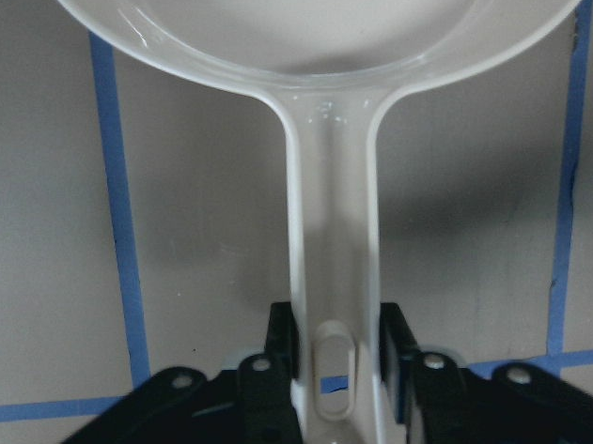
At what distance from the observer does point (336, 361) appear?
16.7cm

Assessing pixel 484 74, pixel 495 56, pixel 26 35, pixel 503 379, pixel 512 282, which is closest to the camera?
pixel 503 379

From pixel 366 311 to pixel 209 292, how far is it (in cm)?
10.4

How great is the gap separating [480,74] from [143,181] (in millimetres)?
180

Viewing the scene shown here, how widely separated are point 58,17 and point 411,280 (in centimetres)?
21.7

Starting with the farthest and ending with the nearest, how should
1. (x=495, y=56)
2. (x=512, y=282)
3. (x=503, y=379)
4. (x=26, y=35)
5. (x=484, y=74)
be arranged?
(x=512, y=282)
(x=484, y=74)
(x=26, y=35)
(x=495, y=56)
(x=503, y=379)

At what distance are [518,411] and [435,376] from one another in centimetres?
1.9

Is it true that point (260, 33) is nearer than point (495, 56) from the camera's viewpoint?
No

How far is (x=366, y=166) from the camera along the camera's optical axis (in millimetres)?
157

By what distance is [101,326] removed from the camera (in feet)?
0.759

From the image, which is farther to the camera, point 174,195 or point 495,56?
point 174,195

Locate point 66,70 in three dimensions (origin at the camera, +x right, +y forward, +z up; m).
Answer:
(-0.107, 0.206, 0.071)

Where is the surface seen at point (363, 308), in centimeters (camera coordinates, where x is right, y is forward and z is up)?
(2.4, 15.7, -3.1)

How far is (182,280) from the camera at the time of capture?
0.230 m

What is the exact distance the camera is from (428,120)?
225mm

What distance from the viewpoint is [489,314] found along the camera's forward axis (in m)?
0.250

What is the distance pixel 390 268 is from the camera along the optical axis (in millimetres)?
239

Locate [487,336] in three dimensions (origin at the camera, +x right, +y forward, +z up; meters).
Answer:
(0.111, 0.253, -0.067)

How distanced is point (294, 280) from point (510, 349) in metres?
0.171

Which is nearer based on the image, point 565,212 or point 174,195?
point 174,195

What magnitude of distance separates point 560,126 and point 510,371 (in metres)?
0.179

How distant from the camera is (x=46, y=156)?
0.212 meters

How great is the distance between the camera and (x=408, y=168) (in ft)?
0.752
